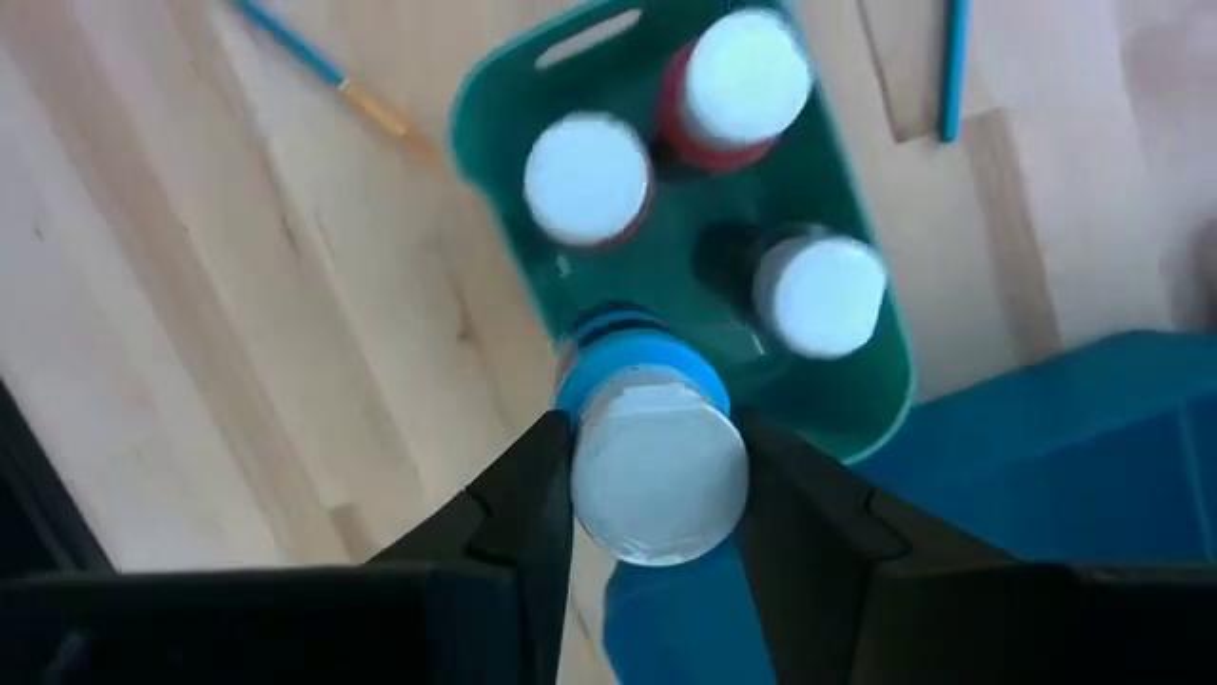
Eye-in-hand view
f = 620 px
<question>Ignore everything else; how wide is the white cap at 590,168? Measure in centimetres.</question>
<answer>Around 2.7 cm, I'd say.</answer>
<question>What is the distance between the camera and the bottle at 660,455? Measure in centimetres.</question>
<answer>I'd say 9.1 cm.</answer>
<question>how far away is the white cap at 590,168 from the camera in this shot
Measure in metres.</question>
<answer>Somewhere near 0.135 m.</answer>
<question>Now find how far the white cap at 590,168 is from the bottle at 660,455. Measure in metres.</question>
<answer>They're about 0.071 m apart.</answer>
